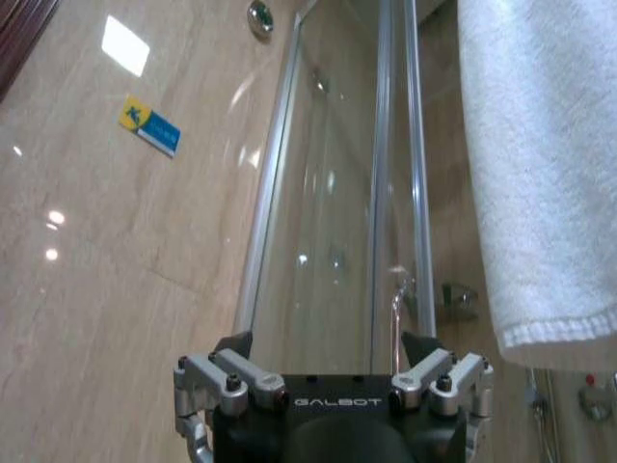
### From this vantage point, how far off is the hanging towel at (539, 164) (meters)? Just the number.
0.336

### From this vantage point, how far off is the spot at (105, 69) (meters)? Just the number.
0.661

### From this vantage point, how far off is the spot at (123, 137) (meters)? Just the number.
0.656

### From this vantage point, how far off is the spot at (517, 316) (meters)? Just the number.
0.306

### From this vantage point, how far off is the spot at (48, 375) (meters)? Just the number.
0.506

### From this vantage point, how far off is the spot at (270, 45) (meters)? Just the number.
1.014

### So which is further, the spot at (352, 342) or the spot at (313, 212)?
spot at (313, 212)

